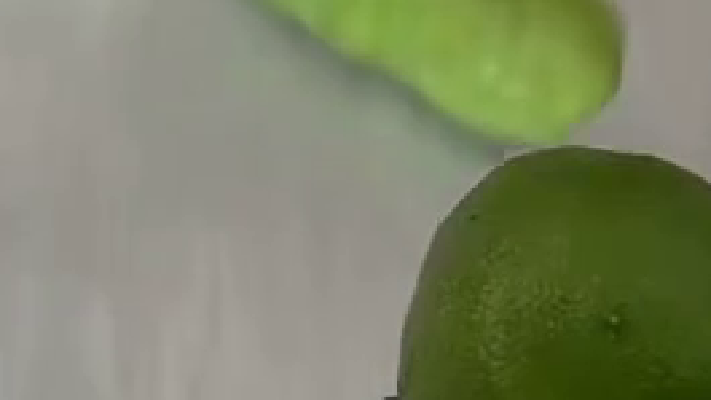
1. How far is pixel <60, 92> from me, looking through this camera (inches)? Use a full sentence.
The distance from the camera to pixel <60, 92> is 7.7 in.
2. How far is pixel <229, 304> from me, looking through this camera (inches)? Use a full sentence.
The distance from the camera to pixel <229, 304> is 7.7 in.
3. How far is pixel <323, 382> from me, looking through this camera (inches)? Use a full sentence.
The distance from the camera to pixel <323, 382> is 7.9 in.
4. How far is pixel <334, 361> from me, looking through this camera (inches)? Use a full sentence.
The distance from the camera to pixel <334, 361> is 8.0 in.
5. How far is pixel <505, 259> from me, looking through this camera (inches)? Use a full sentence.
The distance from the camera to pixel <505, 259> is 3.1 in.
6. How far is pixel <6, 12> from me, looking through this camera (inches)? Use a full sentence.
The distance from the camera to pixel <6, 12> is 7.8 in.
